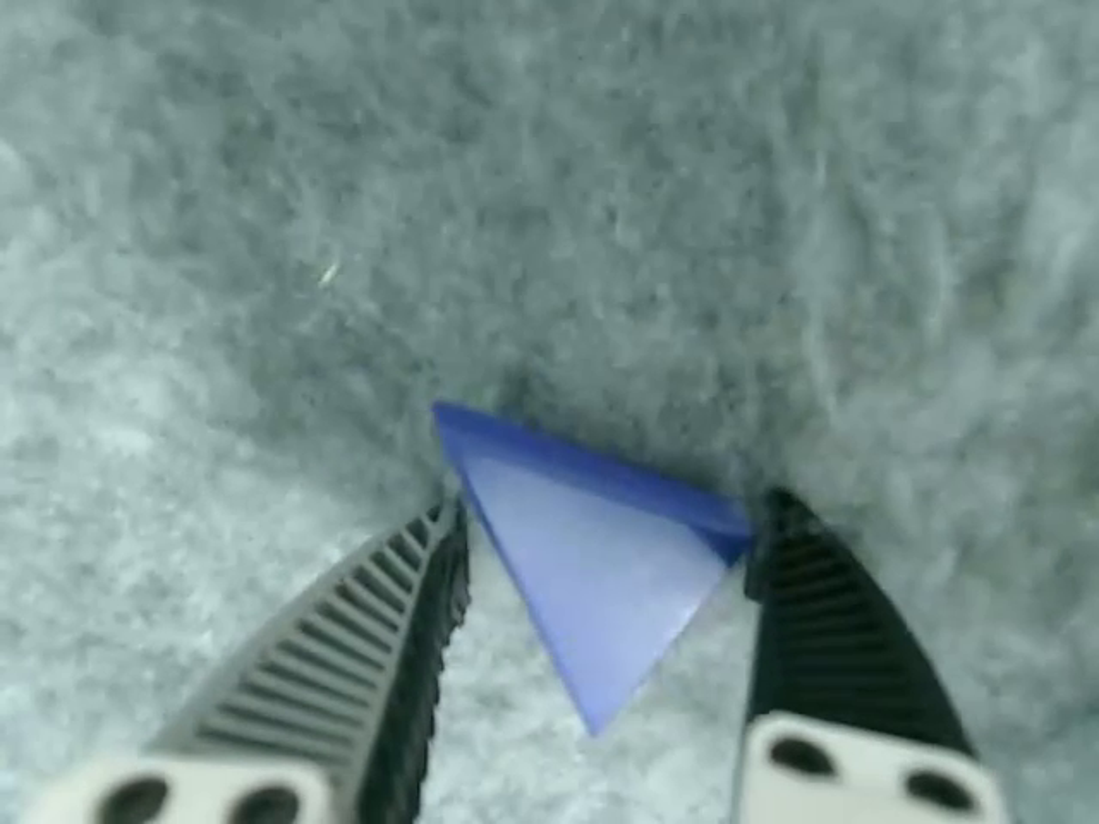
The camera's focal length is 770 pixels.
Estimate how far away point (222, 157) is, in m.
0.090
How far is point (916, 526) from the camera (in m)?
0.118
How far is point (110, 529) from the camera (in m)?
0.113
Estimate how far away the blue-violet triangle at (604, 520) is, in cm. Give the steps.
Real span ≈ 2.8 cm
Opposite edges: (508, 572), (681, 480)
Span in the image = sqrt((681 - 508)^2 + (572 - 480)^2) = 196 px
Depth = focal length * real span / span in the image = 770 * 2.8 / 196 = 11.0 cm
